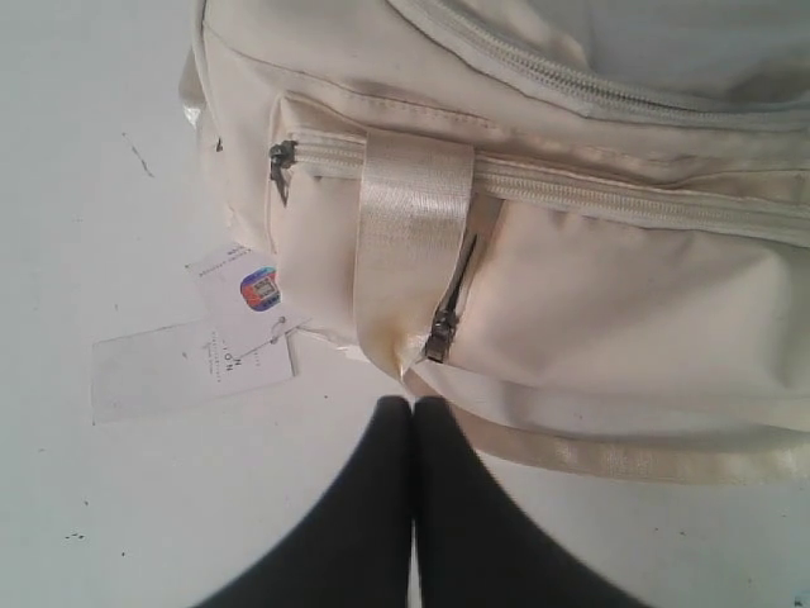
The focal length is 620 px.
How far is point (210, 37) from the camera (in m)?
0.237
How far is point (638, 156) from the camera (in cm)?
22.5
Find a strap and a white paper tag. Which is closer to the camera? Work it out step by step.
Strap: pixel (418, 177), depth ≈ 22.1 cm
White paper tag: pixel (181, 366), depth ≈ 36.7 cm
Compare the depths: 22.1 < 36.7
Closer to the camera: strap
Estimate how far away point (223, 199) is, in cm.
36.2
